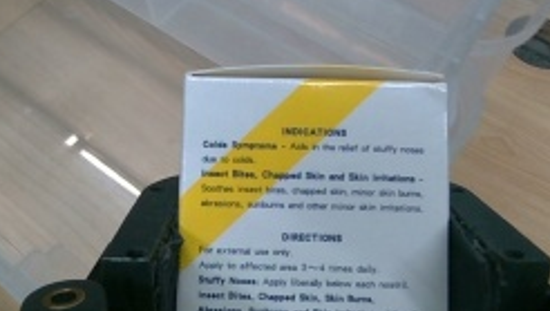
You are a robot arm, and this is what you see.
How far off is the point at 179,79 from whoever took this picture? Use metres.
Answer:
0.329 m
For this image, determine the depth of the point at 338,112. Use metres.
Answer:
0.087 m
From where this photo was taken, how far away is the point at 298,258? Use metres.
Answer:
0.083 m
the depth at the point at 394,229? Use metres.
Answer:
0.084 m
What depth does the camera see the point at 235,121 at? Use metres.
Answer:
0.087 m
distance from camera to the point at 262,193? Use metres.
Answer:
0.085 m
what depth is the point at 302,309 at
Use metres.
Answer:
0.082 m
